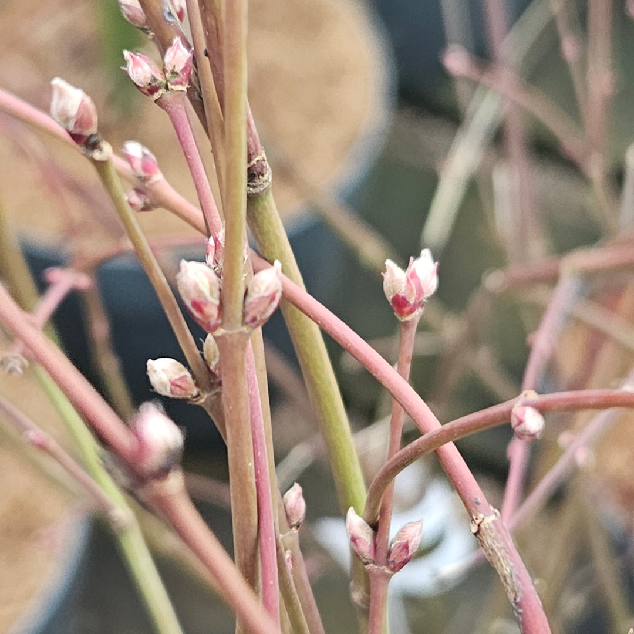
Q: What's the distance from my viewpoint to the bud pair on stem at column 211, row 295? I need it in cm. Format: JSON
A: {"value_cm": 12.5}
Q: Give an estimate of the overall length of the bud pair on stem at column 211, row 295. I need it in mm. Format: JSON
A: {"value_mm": 12}
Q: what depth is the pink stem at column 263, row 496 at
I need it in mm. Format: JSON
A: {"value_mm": 143}
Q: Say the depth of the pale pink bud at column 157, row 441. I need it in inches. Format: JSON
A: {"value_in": 4.4}
